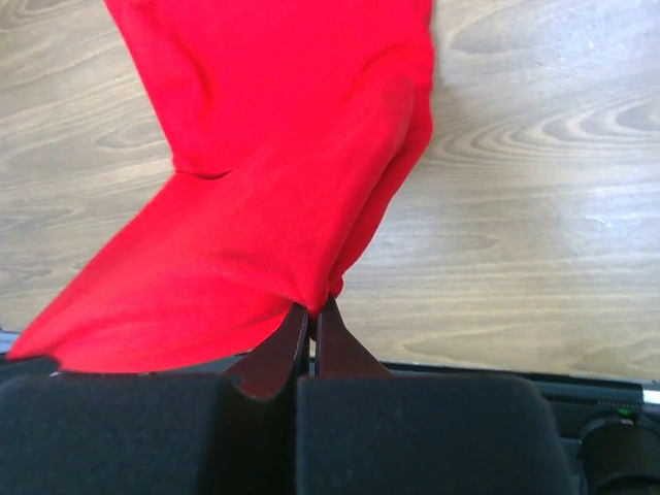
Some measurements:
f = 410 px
Prompt: i need the depth for the surface at (218, 124)
Response: 35.1 centimetres

Prompt: Camera distance of the surface at (347, 303)?
Response: 37.8 centimetres

Prompt: Tell me the distance from the viewpoint to the surface at (94, 108).
Response: 42.3 centimetres

Prompt: i need the depth for the surface at (462, 349)
Response: 34.7 centimetres

Prompt: Depth of the surface at (124, 470) from the viewer?
Response: 2.9 centimetres

Prompt: Find the real distance, not the image one, between the surface at (347, 303) and the surface at (124, 470).
Response: 35.1 centimetres

Prompt: the depth at the surface at (606, 354)?
Response: 30.3 centimetres

